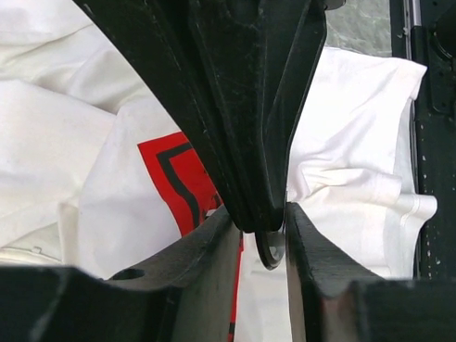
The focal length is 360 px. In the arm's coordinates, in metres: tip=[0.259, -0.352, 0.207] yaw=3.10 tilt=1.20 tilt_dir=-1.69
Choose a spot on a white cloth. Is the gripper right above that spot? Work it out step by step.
White cloth: pixel (70, 197)
Where the gripper would land: (262, 210)
Error right in the picture ~ -0.130 m
Error up in the picture ~ 0.034 m
Picture right, in the arm's axes = (cos(yaw), sin(yaw)) = (cos(3.10), sin(3.10)) = (-0.999, 0.042)
Picture up, in the arm's axes = (-sin(yaw), cos(yaw)) = (-0.042, -0.999)
Move = error right * picture right + error up * picture up = -0.130 * (-0.999, 0.042) + 0.034 * (-0.042, -0.999) = (0.128, -0.039) m
New position = tip + move = (0.259, -0.352) + (0.128, -0.039) = (0.387, -0.391) m
Length of the move = sqrt(0.128**2 + (-0.039)**2) = 0.134 m
Lined up (within 0.02 m)? 0.134 >= 0.02, so no
